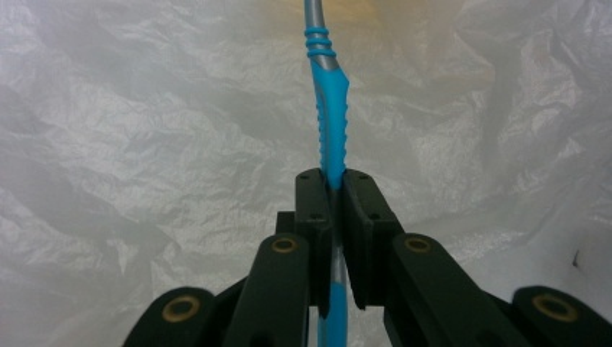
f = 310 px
camera range to the spot at (451, 143): 17.1 cm.
nearer to lens (the spot at (588, 109) / the spot at (152, 242)): The spot at (152, 242).
distance from camera to the spot at (589, 268): 16.9 cm.
how much farther the spot at (484, 148) is than the spot at (224, 219): 2.7 cm.
range to the spot at (387, 187): 16.2 cm.
Distance (the spot at (152, 242), the spot at (589, 268)): 22.6 cm.
distance from the spot at (224, 219) to the spot at (451, 143): 12.6 cm.
